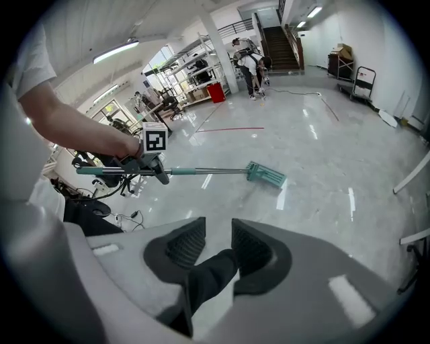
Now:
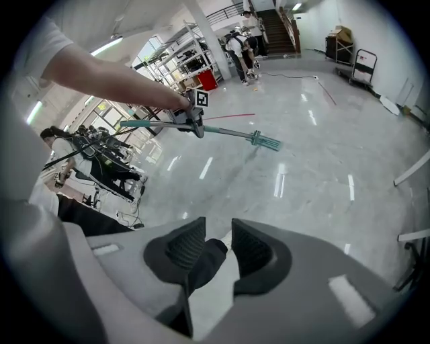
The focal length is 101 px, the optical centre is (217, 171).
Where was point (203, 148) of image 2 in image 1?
[213, 157]
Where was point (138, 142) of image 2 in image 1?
hidden
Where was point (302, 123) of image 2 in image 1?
[308, 137]
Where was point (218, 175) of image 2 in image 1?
[228, 184]
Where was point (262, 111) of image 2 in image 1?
[270, 125]
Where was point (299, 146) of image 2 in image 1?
[306, 159]
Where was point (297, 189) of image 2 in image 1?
[306, 199]
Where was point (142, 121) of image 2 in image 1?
moved
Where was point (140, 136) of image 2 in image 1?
hidden
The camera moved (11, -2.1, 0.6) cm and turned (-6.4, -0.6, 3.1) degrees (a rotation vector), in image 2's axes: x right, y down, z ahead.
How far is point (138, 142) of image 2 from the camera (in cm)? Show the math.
Same point in image 1: hidden, so can't triangulate
Estimated depth ~ 243.2 cm
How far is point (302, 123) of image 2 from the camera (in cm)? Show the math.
Same point in image 1: (308, 137)
Lens distortion: too large to triangulate
Estimated depth ~ 78.0 cm
